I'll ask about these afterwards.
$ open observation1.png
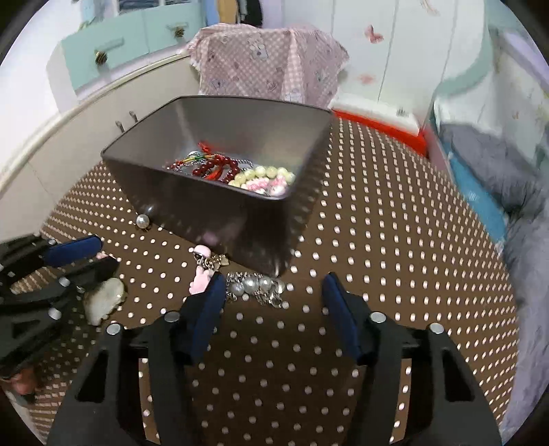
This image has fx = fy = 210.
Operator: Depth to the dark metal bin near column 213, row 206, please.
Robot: 91 mm
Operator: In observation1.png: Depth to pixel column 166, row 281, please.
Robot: 124 mm
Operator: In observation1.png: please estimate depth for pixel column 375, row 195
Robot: 166 mm
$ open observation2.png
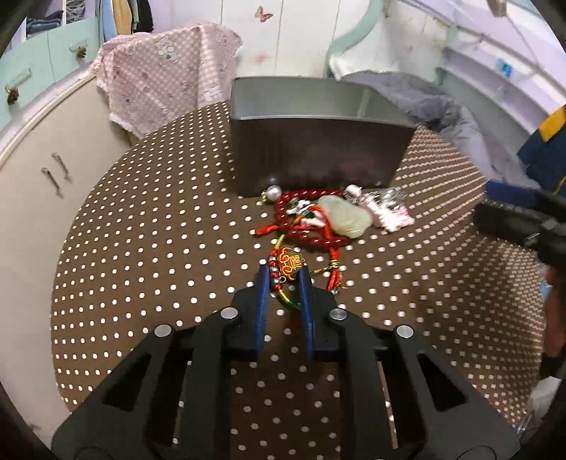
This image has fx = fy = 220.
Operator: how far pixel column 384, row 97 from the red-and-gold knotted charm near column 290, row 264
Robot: 179 mm
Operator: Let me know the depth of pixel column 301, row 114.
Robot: 211 mm
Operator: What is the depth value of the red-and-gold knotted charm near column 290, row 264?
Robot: 126 mm
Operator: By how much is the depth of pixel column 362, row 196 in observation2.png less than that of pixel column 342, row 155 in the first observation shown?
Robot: 41 mm
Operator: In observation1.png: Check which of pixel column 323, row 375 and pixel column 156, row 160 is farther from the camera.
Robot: pixel column 156, row 160
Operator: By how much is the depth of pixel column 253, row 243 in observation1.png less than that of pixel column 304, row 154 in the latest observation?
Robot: 43 mm
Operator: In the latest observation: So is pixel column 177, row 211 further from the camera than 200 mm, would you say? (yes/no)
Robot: no
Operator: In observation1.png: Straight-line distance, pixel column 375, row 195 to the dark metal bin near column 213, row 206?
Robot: 137 mm
